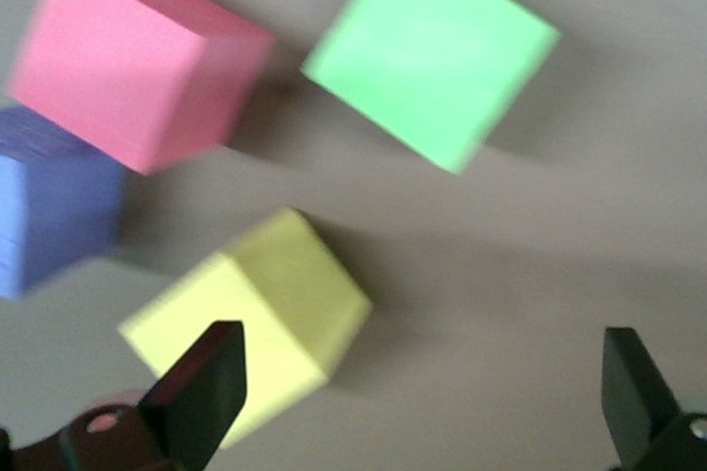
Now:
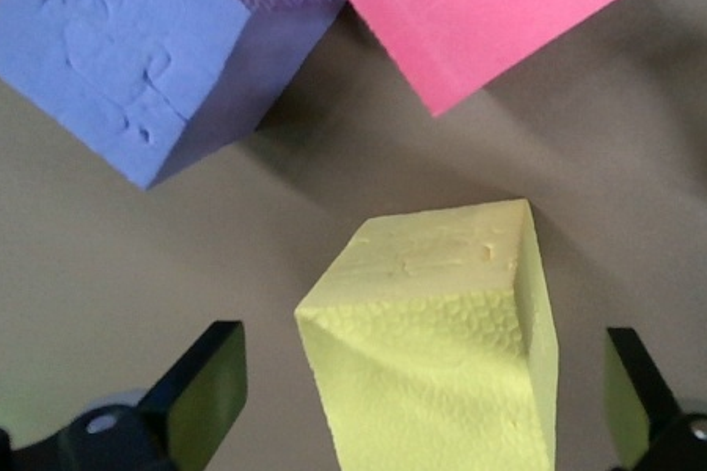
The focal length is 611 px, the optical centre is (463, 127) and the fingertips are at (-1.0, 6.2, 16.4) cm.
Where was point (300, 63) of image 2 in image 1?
[120, 185]
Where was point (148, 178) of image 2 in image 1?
[8, 288]
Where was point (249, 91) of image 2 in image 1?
[69, 211]
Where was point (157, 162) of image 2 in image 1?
[10, 276]
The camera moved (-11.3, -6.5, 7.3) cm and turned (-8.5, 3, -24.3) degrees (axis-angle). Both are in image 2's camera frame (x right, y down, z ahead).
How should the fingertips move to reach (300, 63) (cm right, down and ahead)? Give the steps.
Match in image 1: (120, 185)
Lens distortion: small
With the camera's turn undone = (120, 185) rotated by (8.5, -3, 24.3) degrees = (98, -63)
Parallax in x = 98 - 300 = -202 px
Pixels from centre = 98 - 463 = -365 px
Depth = (focal length * move right - pixels from centre * move ahead) / parallax = (611 * (-11.3) - (-365) * 7.3) / (-202) = (-6904.3 - (-2664.5)) / (-202) = -4239.8 / (-202) = 21.0 cm
Right of the camera = (x - centre x) * depth / focal length = (300 - 463) * 21.0 / 611 = -5.6 cm
Down from the camera = (y - centre y) * depth / focal length = (63 - 127) * 21.0 / 611 = -2.2 cm
Offset = (right, down, depth) - fingertips = (-5.6, -2.2, 21.0) - (-1.0, 6.2, 16.4) = (-4.6, -8.4, 4.6) cm
If I closed now, would that point be between the fingertips? no
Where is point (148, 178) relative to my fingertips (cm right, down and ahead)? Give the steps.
Match in image 1: (8, 288)
Lens distortion: small
With the camera's turn undone = (8, 288) rotated by (8.5, -3, 24.3) degrees = (-49, -12)
Parallax in x = -49 - 148 = -197 px
Pixels from centre = -49 - 463 = -512 px
Depth = (focal length * move right - pixels from centre * move ahead) / parallax = (611 * (-11.3) - (-512) * 7.3) / (-197) = (-6904.3 - (-3737.6)) / (-197) = -3166.7 / (-197) = 16.1 cm
Right of the camera = (x - centre x) * depth / focal length = (148 - 463) * 16.1 / 611 = -8.3 cm
Down from the camera = (y - centre y) * depth / focal length = (178 - 127) * 16.1 / 611 = 1.3 cm
Offset = (right, down, depth) - fingertips = (-8.3, 1.3, 16.1) - (-1.0, 6.2, 16.4) = (-7.3, -4.9, -0.3) cm
If I closed now, would that point be between the fingertips? no
